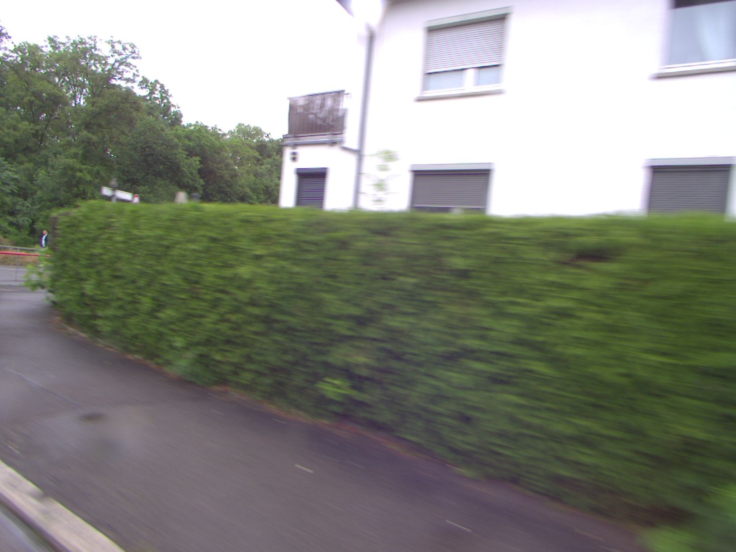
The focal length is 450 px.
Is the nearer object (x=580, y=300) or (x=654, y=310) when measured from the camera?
(x=654, y=310)

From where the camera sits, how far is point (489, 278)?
3266 mm

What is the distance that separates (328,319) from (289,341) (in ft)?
1.81

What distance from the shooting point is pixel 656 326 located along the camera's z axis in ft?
8.77

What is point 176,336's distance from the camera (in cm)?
530

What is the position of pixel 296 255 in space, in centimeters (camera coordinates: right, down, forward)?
(-66, -18, 424)

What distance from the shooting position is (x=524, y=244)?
320 cm

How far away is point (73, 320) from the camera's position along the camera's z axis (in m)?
7.59

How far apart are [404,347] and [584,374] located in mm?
1348

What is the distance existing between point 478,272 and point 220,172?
40862mm

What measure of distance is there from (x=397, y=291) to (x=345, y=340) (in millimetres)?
695

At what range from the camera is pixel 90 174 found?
3003 cm

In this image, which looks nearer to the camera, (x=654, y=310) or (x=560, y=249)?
(x=654, y=310)

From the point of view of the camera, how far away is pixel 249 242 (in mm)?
4643

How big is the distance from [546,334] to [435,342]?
83 cm

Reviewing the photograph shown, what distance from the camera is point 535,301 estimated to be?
3.11 m

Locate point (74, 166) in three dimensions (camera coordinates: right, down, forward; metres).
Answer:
(-18.11, -6.48, 28.87)

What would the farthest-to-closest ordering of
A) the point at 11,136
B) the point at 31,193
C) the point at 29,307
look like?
the point at 11,136, the point at 31,193, the point at 29,307

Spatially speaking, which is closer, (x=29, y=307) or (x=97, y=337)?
(x=97, y=337)

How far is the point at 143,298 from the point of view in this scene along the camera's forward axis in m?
5.56

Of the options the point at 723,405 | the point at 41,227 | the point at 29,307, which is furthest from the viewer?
the point at 41,227

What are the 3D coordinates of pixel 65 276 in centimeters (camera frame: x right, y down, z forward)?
(-455, 1, 699)

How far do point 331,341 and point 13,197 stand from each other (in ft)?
108
